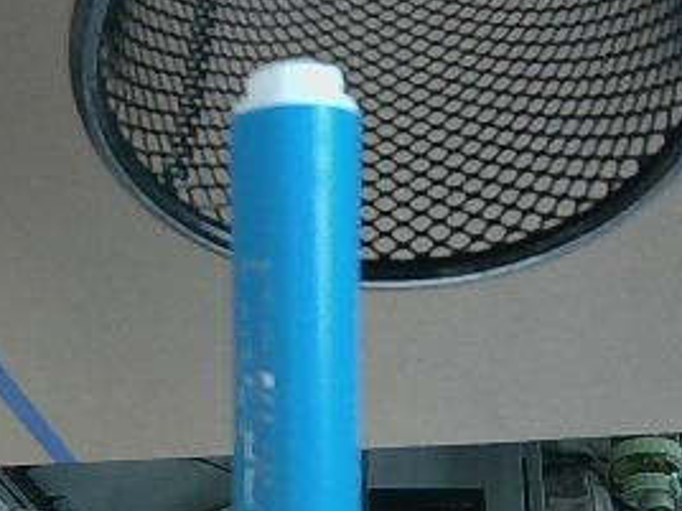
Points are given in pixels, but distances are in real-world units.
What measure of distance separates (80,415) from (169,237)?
12.1 centimetres

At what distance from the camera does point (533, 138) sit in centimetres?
21.0

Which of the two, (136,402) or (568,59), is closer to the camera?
(568,59)

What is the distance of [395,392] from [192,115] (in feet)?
0.764

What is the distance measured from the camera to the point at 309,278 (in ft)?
0.384

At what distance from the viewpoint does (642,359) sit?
15.45 inches

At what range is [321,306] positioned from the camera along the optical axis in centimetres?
11.7

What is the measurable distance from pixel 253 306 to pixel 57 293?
26.9 cm

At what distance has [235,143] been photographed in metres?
0.119

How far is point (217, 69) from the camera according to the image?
211 mm

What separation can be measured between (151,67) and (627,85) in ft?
0.248

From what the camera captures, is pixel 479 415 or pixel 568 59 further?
pixel 479 415

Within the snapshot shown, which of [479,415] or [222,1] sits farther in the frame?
[479,415]

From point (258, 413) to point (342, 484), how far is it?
0.037 ft

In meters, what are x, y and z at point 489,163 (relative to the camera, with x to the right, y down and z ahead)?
(0.026, -0.016, 0.213)

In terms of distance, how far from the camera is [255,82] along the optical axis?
0.117 metres

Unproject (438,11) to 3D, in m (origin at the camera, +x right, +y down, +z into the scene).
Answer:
(0.018, -0.046, 0.234)

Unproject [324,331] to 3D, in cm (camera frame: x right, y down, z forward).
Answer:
(-0.2, 0.8, 11.8)

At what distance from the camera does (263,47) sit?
22.4 cm

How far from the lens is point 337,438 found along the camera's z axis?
0.120m

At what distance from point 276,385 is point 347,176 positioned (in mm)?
22
